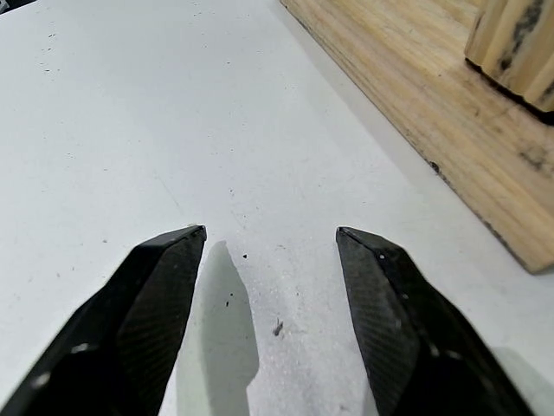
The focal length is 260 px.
Pick the farther one: the spot at (313, 285) or the spot at (317, 125).
A. the spot at (317, 125) B. the spot at (313, 285)
=> A
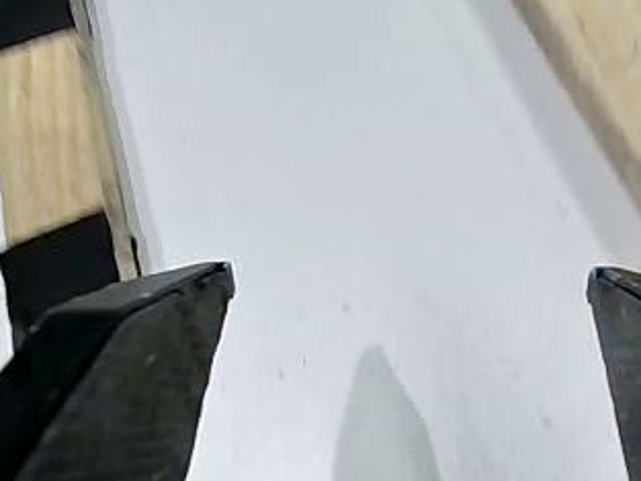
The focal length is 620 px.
Pick the farther one: the spot at (330, 443) or the spot at (355, 111).
A. the spot at (355, 111) B. the spot at (330, 443)
=> A
